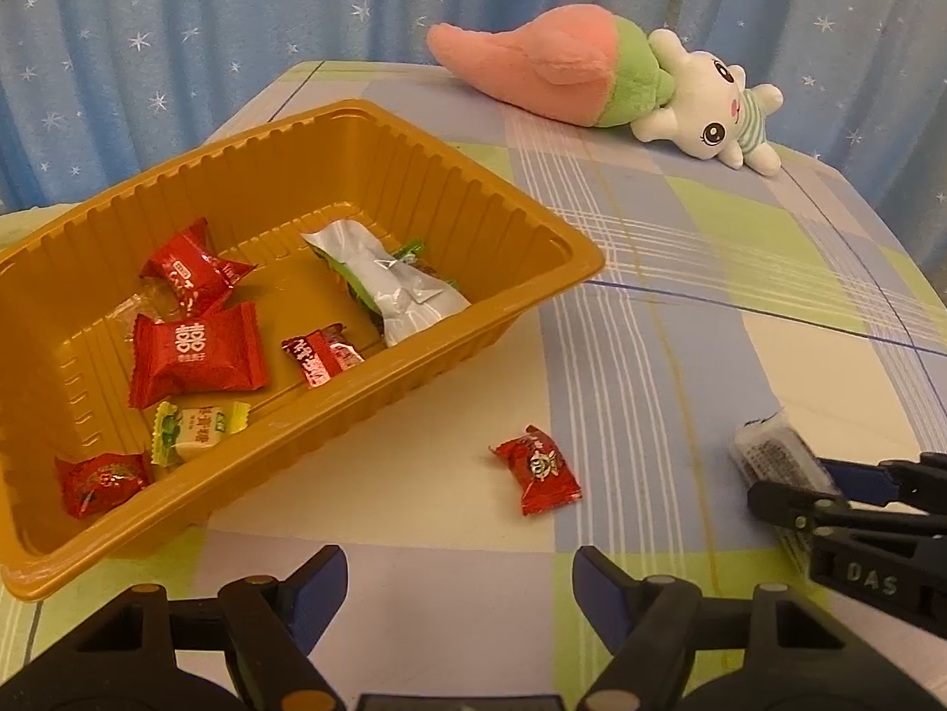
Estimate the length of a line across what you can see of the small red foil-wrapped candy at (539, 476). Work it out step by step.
True size: about 3.3 cm
Endpoints: (520, 436), (554, 507)
Size in the image = sqrt((554 - 520)^2 + (507 - 436)^2) = 79 px
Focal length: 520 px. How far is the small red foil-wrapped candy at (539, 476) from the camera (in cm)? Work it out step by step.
Distance from the camera = focal length * true size / size in the image = 520 * 3.3 / 79 = 21.7 cm
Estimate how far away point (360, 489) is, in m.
0.215
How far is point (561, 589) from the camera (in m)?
0.200
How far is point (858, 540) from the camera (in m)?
0.136
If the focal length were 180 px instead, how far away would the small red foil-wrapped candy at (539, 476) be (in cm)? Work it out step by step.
Distance from the camera = focal length * true size / size in the image = 180 * 3.3 / 79 = 7.5 cm
